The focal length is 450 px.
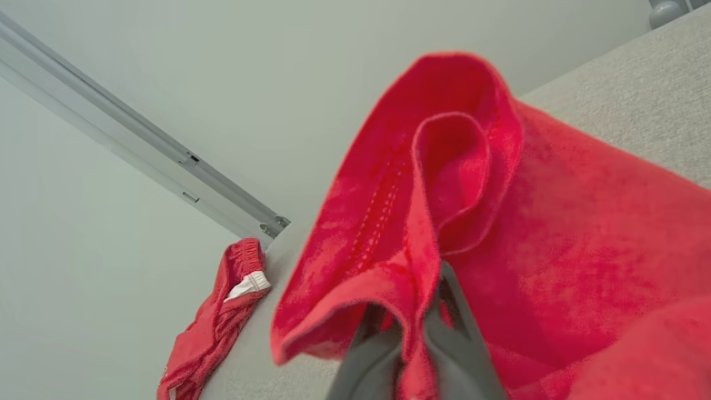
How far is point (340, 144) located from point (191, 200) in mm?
397

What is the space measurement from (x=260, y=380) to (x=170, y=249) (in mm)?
668

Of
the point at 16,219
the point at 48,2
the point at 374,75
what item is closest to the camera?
the point at 374,75

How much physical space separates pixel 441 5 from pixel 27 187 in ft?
2.717

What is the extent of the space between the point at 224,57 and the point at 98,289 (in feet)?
1.693

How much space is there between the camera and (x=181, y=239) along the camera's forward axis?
1.043m

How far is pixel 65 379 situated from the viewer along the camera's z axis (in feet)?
2.762

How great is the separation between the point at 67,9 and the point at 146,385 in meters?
0.763

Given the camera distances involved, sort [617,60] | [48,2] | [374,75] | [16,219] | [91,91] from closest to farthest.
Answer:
1. [617,60]
2. [374,75]
3. [16,219]
4. [48,2]
5. [91,91]

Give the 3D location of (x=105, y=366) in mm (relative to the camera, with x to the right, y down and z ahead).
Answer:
(-480, 322, 881)

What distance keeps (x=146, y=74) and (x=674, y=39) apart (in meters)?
0.984

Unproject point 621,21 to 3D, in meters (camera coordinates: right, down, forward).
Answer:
(0.359, -0.242, 0.586)

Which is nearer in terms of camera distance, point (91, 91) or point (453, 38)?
point (453, 38)

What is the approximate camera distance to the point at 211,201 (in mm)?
1126

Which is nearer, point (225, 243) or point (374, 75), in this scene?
point (374, 75)

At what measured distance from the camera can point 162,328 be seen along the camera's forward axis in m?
0.959

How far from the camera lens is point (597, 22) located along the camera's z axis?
600mm

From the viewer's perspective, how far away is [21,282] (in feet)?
2.791

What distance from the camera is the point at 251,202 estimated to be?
1.206 m

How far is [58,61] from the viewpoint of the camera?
104.6cm

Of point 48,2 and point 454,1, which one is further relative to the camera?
point 48,2

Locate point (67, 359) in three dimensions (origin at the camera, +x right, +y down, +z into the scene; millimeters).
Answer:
(-532, 297, 852)

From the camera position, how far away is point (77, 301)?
0.890 metres
